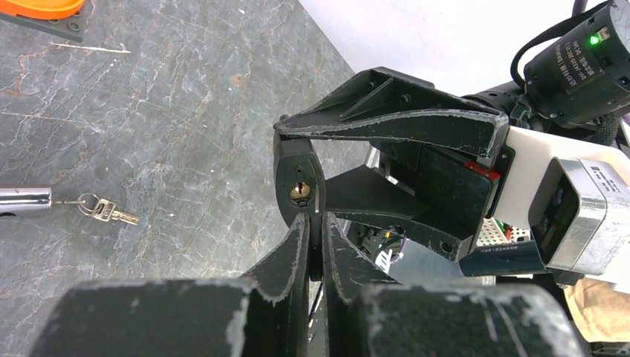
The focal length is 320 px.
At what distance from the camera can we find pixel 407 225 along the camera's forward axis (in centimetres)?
21.4

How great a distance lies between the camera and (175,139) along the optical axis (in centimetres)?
36.5

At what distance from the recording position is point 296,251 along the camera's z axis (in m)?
0.10

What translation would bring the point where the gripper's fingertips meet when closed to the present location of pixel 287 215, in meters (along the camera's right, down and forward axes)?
(-0.017, 0.003, 0.045)

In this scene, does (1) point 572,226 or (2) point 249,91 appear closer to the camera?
(1) point 572,226

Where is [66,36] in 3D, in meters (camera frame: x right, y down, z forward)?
(-0.248, -0.140, 0.311)

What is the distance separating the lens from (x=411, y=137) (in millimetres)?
179

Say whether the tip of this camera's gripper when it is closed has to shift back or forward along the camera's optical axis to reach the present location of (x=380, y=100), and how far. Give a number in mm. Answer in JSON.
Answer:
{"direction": "forward", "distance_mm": 53}

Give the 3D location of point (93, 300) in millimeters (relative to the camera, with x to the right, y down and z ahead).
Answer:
(-23, 12, 32)

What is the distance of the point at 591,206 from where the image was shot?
0.13 meters

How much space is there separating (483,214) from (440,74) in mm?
545

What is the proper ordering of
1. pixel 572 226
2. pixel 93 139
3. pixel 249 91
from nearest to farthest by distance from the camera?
1. pixel 572 226
2. pixel 93 139
3. pixel 249 91

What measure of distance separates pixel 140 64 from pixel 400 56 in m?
0.49

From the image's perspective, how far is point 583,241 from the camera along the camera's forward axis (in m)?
0.14

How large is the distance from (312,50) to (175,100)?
0.30m

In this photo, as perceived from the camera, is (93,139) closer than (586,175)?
No

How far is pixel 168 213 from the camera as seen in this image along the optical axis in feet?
1.11

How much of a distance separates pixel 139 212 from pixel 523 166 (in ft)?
1.08

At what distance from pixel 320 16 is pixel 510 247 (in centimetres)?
63.4

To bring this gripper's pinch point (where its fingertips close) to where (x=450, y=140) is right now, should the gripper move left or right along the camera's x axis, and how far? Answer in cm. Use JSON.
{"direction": "right", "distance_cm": 7.0}

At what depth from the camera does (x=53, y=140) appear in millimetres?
285

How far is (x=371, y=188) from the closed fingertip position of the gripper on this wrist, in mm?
97

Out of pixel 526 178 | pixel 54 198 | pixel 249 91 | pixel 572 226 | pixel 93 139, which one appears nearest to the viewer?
pixel 572 226

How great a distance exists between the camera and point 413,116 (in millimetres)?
172

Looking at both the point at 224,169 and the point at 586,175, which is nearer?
the point at 586,175

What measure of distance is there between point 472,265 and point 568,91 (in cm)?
64.1

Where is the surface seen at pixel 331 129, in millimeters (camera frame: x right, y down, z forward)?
(7, -29, 186)
